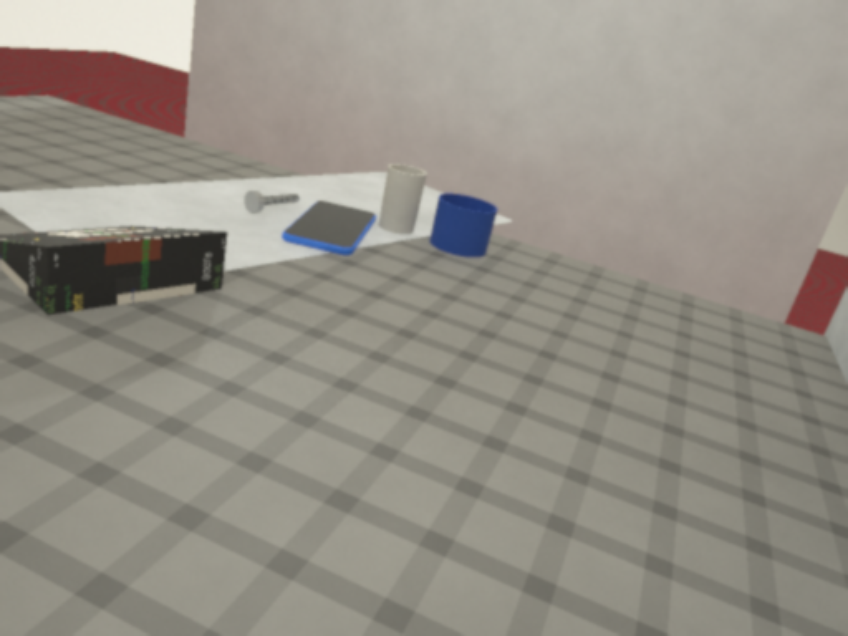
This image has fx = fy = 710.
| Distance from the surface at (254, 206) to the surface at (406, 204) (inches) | 6.4 |
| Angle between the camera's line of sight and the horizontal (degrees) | 23 |
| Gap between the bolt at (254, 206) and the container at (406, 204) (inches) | 3.6 |
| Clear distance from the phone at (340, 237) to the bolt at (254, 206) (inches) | 0.6 |
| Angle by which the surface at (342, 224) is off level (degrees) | 0 |
